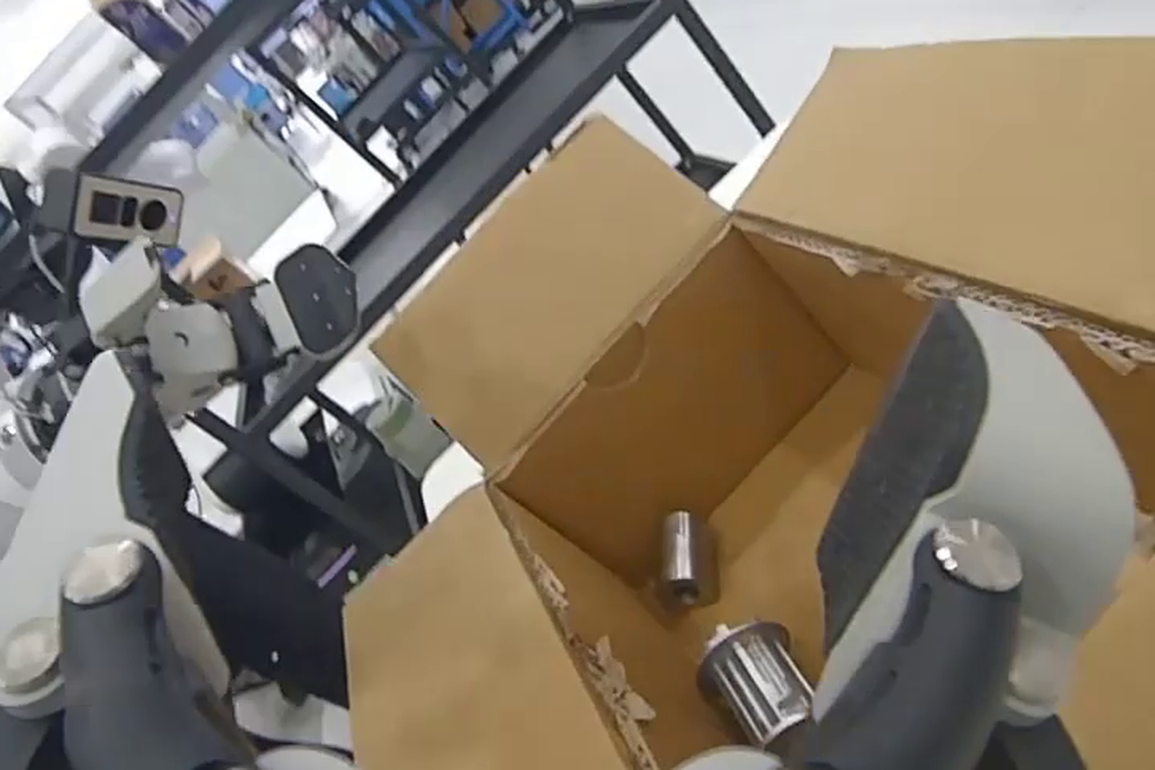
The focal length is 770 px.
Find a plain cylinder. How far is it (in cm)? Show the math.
Position in the image: (681, 554)
Endpoints: (688, 511), (688, 606)
Span in pixels = 606 - 511 = 95 px
Physical span ≈ 5.8 cm
Depth = focal length × physical span / span in pixels = 770 × 5.8 / 95 = 47.0 cm
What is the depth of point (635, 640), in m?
0.421
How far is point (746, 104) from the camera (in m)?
1.041
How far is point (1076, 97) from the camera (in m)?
0.322
